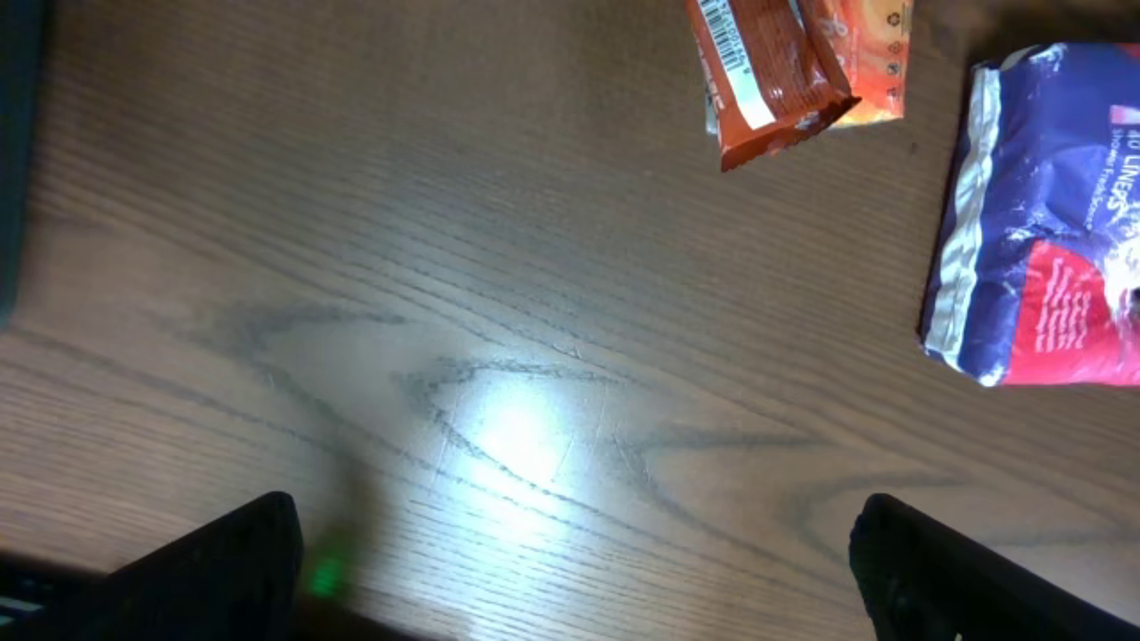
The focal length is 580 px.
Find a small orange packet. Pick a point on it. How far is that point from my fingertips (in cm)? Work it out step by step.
Where the fingertips would meet: pixel (568, 526), depth: about 9.5 cm
Small orange packet: pixel (781, 97), depth: about 20.0 cm
Ahead = object depth - fingertip depth = 20.0 - 9.5 = 10.5 cm
Right of the fingertips: about 7.3 cm
Down from the fingertips: about -11.2 cm
Total distance = sqrt(ahead^2 + right^2 + down^2) = sqrt(10.5^2 + 7.3^2 + (-11.2)^2) = 17.0 cm
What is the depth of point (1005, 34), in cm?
24.0
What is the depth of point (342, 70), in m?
0.24
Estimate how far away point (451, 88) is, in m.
0.24
